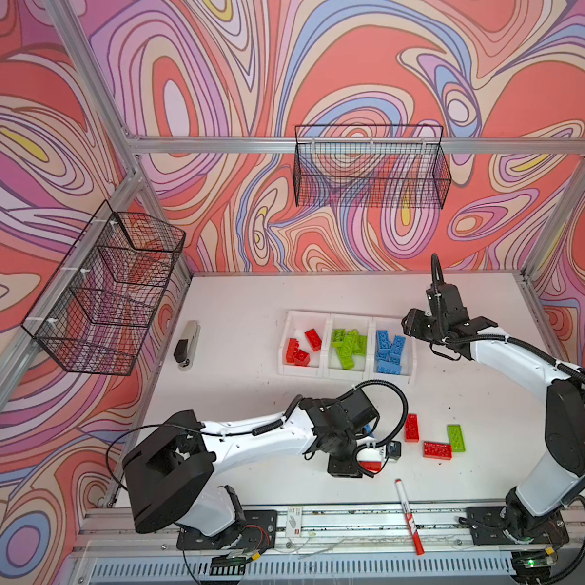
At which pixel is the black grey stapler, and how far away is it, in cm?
(184, 352), 99.0 cm
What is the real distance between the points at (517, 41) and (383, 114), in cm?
32.1
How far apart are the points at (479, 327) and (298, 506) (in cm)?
53.8
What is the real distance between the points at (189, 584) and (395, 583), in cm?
39.6
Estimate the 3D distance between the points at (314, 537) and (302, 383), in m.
0.36
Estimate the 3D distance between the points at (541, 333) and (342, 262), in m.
0.68
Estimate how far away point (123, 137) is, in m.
0.88
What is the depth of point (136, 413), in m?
0.96
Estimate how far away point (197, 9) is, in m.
0.74
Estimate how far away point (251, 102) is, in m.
0.87
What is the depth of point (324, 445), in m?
0.60
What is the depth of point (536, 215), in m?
1.12
